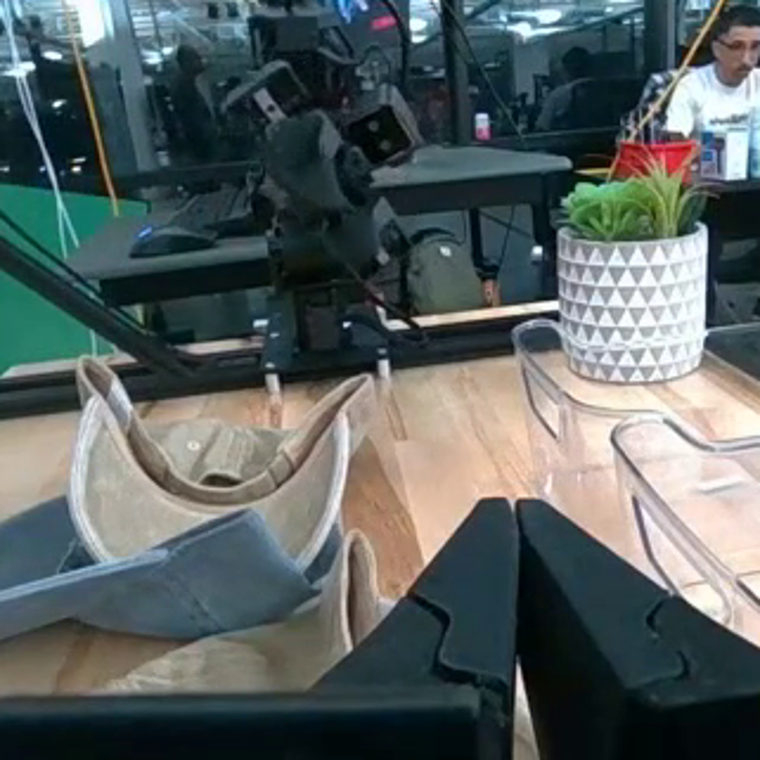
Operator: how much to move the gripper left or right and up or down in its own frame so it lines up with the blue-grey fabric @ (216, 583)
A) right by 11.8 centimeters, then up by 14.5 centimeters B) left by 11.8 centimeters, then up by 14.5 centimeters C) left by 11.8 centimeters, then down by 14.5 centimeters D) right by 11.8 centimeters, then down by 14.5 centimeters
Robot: C
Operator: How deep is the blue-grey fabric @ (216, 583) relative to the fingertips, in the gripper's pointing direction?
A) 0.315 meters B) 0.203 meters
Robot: B
